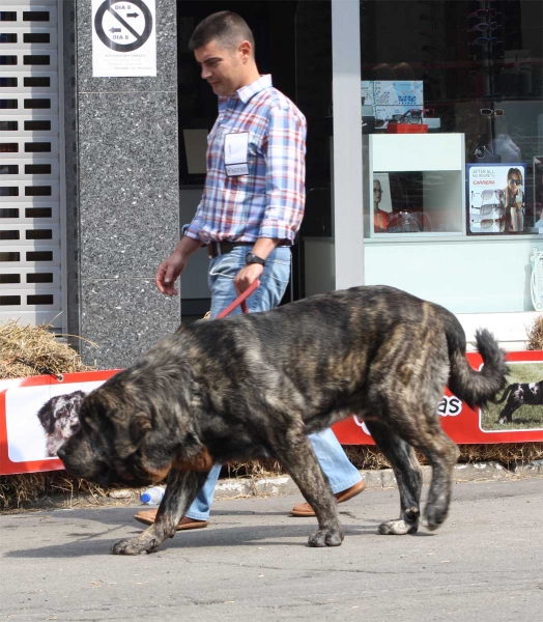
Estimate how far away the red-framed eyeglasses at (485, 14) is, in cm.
1850.3
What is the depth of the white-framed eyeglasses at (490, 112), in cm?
1833.9
